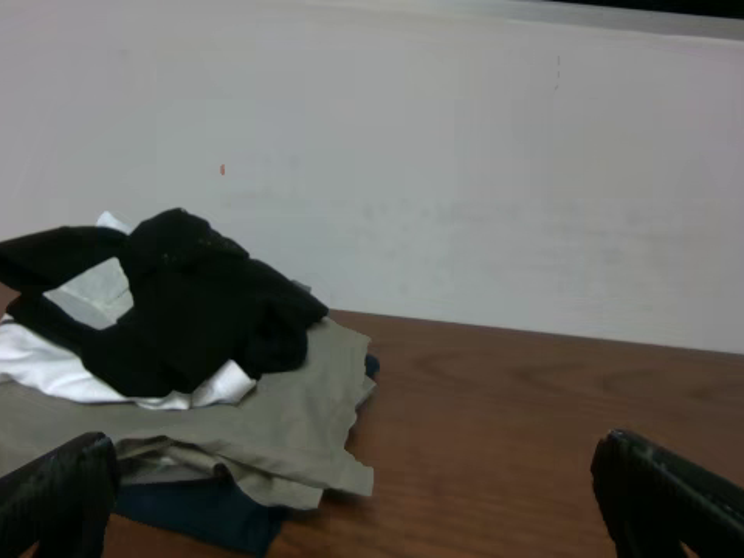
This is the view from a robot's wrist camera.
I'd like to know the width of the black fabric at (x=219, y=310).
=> 205 millimetres
